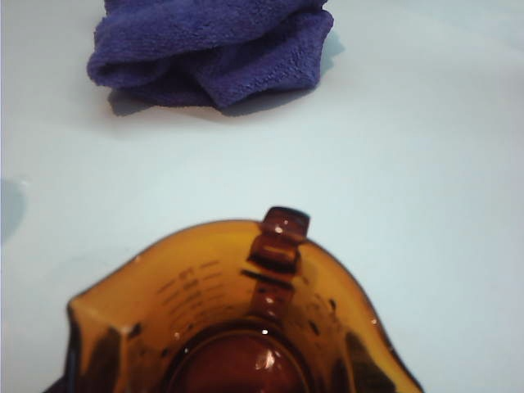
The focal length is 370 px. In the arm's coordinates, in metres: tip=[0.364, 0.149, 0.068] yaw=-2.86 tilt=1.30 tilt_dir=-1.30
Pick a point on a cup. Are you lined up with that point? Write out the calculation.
Cup: pixel (238, 327)
Spot straight below the gripper: (233, 375)
Gap right in the image ≈ 0.000 m
Gap up in the image ≈ 0.015 m
Image right, in the arm's axes = (cos(yaw), sin(yaw)) = (cos(-2.86), sin(-2.86)) = (-0.961, -0.278)
Image up, in the arm's axes = (-sin(yaw), cos(yaw)) = (0.278, -0.961)
Move = gap right × image right + gap up × image up = 0.000 × (-0.961, -0.278) + 0.015 × (0.278, -0.961) = (0.004, -0.014) m
New position = tip + move = (0.364, 0.149) + (0.004, -0.014) = (0.368, 0.135) m
Distance to move = √(0.004² + (-0.014)²) = 0.015 m
Lined up (within 0.02 m)? 0.015 < 0.02, so yes
